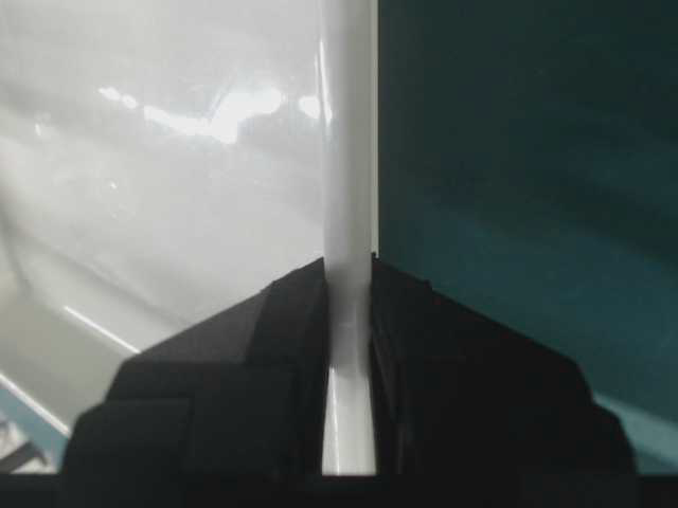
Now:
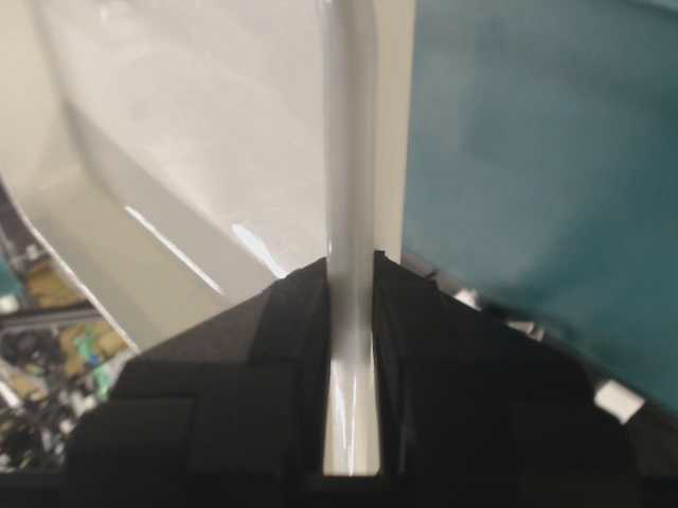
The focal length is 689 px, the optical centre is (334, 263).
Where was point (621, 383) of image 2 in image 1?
out of view
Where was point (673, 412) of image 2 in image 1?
out of view
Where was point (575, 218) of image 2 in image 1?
out of view
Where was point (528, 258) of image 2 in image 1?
out of view
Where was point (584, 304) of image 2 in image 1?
out of view
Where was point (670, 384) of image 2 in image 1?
out of view
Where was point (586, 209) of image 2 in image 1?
out of view
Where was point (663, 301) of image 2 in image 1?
out of view
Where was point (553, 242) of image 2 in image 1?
out of view
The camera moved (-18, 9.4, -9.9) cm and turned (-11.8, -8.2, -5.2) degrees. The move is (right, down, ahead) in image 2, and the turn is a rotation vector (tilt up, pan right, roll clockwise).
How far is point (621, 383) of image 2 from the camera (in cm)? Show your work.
Match in image 1: out of view, so can't triangulate
Estimated depth ≈ 54.2 cm
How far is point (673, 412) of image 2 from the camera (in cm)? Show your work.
Match in image 1: out of view, so can't triangulate
Estimated depth ≈ 51.5 cm
